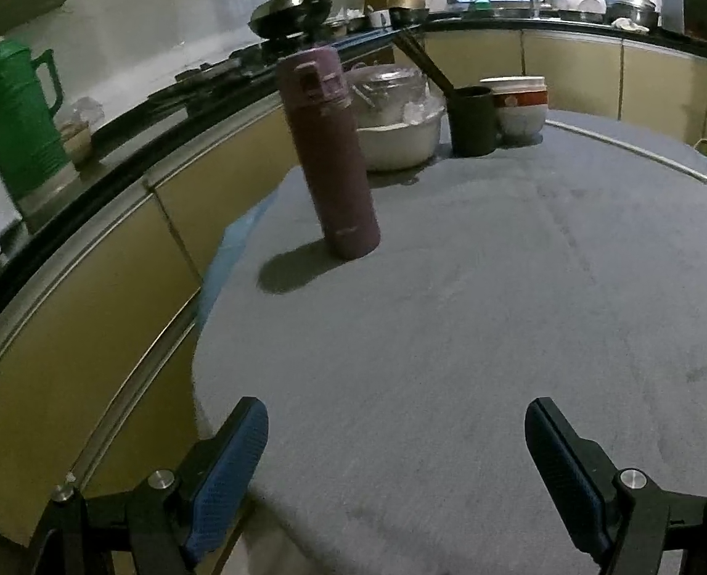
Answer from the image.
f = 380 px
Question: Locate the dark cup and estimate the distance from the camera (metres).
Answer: (471, 121), 0.522 meters

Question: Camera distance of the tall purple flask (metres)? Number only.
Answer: 0.343

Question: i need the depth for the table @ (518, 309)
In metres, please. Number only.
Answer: 0.305

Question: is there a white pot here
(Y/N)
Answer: Y

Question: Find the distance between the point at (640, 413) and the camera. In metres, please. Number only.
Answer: 0.202

